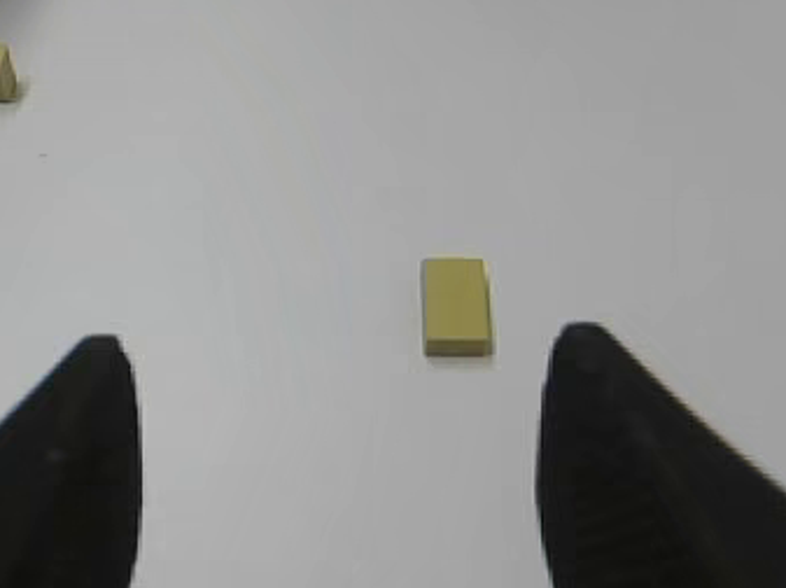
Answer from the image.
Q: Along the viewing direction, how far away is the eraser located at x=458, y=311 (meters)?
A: 0.375m or so.
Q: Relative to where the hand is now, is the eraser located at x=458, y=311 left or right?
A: Right!
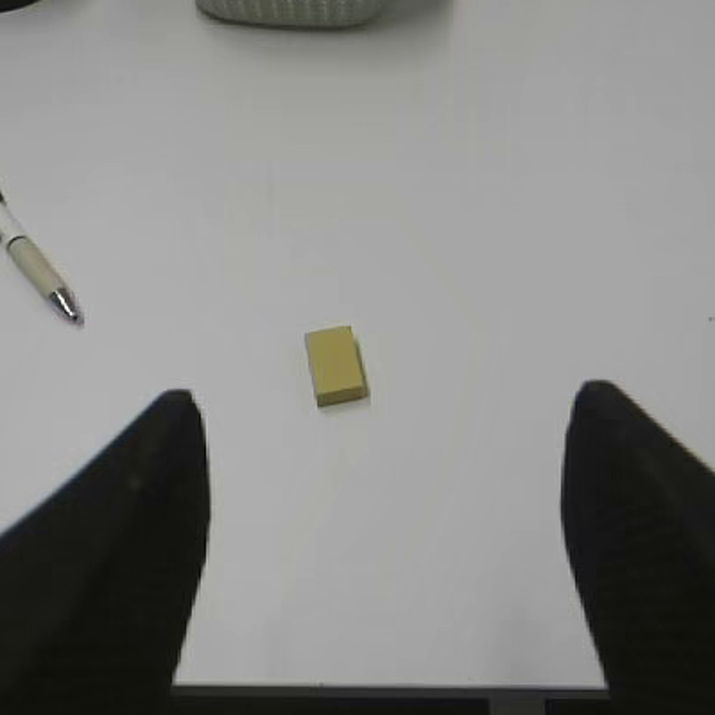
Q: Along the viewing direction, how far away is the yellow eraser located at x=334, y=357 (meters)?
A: 0.376m or so.
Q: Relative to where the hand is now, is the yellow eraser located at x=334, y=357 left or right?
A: Left!
